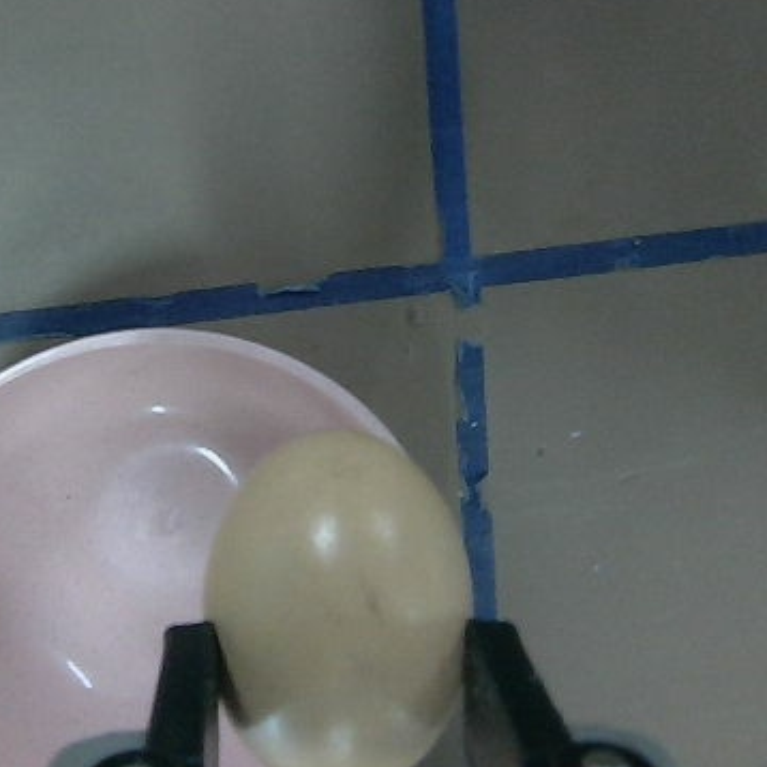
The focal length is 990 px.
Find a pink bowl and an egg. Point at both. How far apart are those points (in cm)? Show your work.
Pink bowl: at (37, 536), depth ~ 31.0 cm
Egg: at (337, 568), depth ~ 13.9 cm
Difference across the image ~ 8.7 cm
Depth difference = 31.0 - 13.9 = 17.1 cm
Straight-line distance = sqrt(difference across the image**2 + depth difference**2) = sqrt(8.7**2 + 17.1**2) = 19.2 cm
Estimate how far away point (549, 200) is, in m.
0.311
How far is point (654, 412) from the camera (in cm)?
32.7
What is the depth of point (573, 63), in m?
0.304
